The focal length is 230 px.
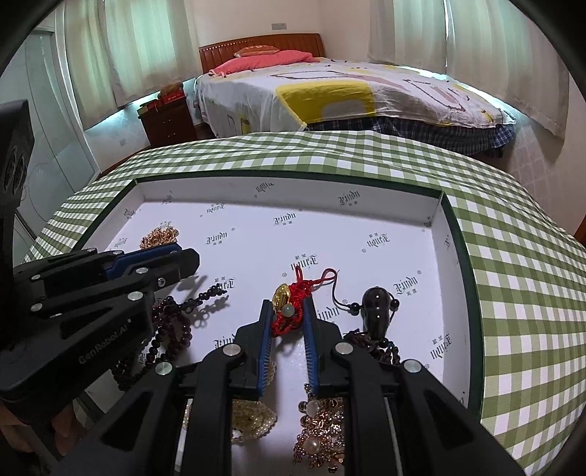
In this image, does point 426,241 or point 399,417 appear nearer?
point 399,417

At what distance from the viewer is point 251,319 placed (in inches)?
5.20

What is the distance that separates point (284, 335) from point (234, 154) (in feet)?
0.83

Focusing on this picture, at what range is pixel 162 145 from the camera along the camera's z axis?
5.566 feet

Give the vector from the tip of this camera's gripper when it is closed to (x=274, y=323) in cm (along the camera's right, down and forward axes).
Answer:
(-0.7, 0.0, -1.9)

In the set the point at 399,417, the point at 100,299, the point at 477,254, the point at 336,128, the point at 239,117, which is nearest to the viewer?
the point at 399,417

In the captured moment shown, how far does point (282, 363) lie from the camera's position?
0.11 metres

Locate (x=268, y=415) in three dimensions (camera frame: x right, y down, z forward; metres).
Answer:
(-0.008, 0.080, 0.088)

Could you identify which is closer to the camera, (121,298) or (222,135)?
(121,298)

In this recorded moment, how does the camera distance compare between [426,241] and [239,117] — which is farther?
[239,117]

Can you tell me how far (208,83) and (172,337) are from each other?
1511 mm

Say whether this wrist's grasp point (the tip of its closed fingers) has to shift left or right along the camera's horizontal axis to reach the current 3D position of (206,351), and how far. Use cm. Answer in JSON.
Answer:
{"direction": "left", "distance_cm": 4.9}

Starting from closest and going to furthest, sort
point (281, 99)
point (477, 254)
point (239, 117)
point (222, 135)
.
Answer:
1. point (477, 254)
2. point (281, 99)
3. point (239, 117)
4. point (222, 135)

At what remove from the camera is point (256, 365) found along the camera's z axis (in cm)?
6.9

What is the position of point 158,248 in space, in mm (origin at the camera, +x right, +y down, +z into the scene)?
(-87, -2, 137)

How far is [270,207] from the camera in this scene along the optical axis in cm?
19.8

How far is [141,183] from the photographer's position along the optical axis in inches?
8.95

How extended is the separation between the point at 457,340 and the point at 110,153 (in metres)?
2.81

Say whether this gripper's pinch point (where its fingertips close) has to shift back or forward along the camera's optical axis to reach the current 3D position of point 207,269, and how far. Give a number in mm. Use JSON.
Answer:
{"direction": "forward", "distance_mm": 33}

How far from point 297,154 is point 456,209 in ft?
0.60

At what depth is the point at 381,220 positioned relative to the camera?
0.17 meters

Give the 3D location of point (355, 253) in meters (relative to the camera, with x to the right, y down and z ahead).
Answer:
(0.050, 0.002, 0.155)

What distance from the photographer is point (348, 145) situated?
0.31m

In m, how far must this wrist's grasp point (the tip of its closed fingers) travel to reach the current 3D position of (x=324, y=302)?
0.02

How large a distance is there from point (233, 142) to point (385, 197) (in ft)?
0.92

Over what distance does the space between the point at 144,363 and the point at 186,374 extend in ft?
0.27

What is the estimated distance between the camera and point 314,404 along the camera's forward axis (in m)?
0.09
